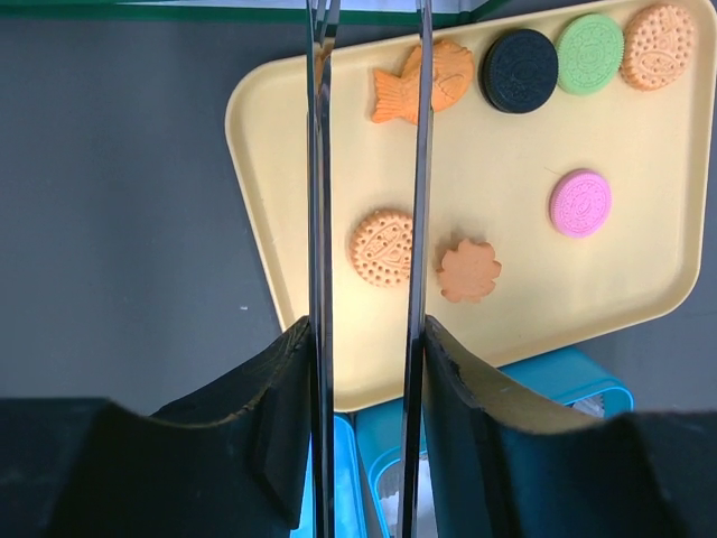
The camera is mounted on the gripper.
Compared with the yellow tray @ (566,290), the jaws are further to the left in the image.
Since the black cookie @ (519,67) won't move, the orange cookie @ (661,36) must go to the left in the image to meet it.
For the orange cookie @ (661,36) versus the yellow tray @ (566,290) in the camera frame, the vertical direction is up.
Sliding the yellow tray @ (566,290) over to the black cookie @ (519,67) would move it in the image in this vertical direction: up.
